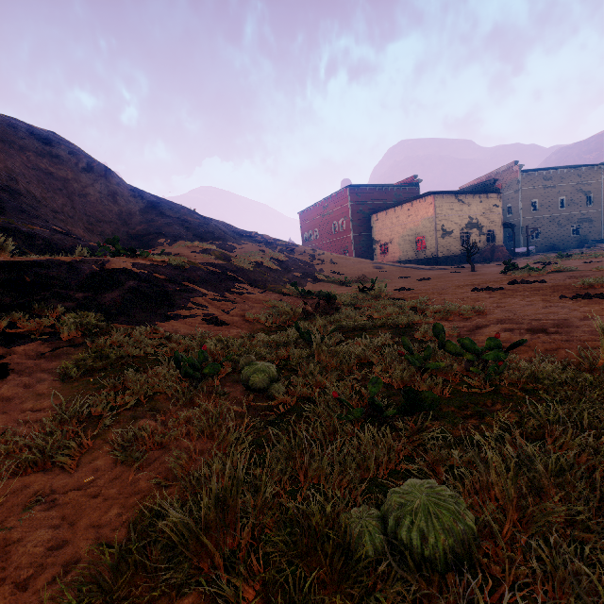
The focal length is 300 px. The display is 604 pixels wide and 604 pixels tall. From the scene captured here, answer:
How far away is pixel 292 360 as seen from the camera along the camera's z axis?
132 inches

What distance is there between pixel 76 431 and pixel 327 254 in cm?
2355

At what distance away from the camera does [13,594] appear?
1.15 meters

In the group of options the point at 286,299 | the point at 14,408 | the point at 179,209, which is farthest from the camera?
the point at 179,209

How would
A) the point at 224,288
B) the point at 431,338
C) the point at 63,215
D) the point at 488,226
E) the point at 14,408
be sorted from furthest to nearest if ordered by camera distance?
the point at 488,226, the point at 63,215, the point at 224,288, the point at 431,338, the point at 14,408

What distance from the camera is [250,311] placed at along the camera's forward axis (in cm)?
673

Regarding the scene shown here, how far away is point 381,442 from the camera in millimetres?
1771

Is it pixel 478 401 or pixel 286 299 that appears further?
pixel 286 299

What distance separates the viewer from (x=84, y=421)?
7.74 ft

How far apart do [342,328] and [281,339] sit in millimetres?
1370

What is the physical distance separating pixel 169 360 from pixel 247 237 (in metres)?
21.1

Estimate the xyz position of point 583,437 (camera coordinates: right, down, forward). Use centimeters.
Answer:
(156, 75, 168)

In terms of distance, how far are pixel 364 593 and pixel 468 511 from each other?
1.54 ft

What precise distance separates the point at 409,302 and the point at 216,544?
6502 mm

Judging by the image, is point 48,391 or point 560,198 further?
point 560,198

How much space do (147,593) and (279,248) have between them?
75.4ft

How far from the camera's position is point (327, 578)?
3.59 feet

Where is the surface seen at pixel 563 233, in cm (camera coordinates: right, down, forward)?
(3688, -964, 4253)

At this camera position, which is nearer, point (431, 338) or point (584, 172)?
point (431, 338)

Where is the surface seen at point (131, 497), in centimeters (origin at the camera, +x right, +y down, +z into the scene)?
(-91, 104, 161)

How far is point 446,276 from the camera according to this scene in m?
15.4

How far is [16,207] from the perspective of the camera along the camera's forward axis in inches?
377

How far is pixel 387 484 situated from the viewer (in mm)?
1504
